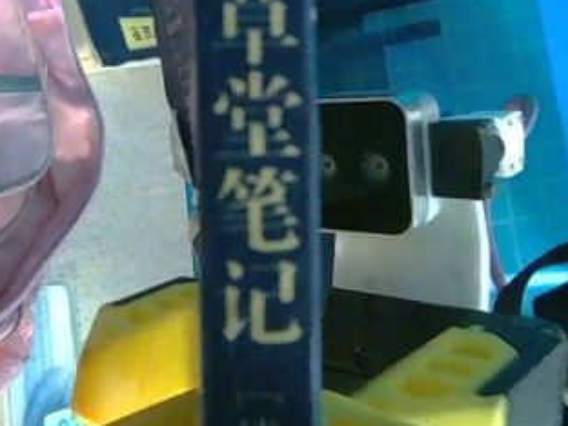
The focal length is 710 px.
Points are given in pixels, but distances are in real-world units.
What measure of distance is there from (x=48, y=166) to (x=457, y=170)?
269 millimetres

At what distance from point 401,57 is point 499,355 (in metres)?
0.691

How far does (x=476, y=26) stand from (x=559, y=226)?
237 millimetres

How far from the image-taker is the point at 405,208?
20.8 cm

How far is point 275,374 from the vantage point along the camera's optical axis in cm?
5.1

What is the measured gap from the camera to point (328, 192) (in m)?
0.225

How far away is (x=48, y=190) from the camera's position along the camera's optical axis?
394 millimetres

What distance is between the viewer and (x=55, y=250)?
0.372m

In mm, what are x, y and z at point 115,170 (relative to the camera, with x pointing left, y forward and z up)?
(151, 627, 39)

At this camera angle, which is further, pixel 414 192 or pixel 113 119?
pixel 113 119

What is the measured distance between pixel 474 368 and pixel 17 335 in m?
0.270

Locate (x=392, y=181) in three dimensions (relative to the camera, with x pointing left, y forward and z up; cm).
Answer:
(-3.2, 20.9, 1.0)

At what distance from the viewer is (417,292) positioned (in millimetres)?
212

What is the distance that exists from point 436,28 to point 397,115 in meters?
0.641

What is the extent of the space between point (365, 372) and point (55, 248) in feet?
0.729

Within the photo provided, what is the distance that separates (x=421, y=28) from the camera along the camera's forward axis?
806 mm

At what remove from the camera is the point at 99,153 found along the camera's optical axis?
0.433 metres

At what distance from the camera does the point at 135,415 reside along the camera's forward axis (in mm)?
82

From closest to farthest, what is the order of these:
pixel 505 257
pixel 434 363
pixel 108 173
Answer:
pixel 434 363, pixel 108 173, pixel 505 257

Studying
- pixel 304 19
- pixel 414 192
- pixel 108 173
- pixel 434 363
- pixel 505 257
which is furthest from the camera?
pixel 505 257

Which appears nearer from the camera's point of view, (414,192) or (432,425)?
(432,425)

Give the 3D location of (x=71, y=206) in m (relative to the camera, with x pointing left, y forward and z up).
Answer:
(0.121, 0.400, 0.004)

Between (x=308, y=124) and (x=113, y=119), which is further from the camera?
(x=113, y=119)
